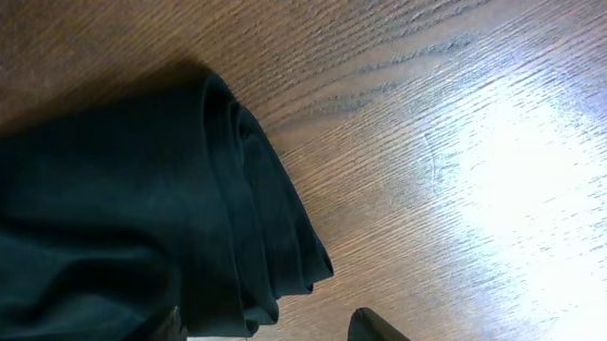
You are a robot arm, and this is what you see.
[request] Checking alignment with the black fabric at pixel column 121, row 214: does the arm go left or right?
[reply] left
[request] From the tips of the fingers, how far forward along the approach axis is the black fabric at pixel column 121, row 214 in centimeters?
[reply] 8.5
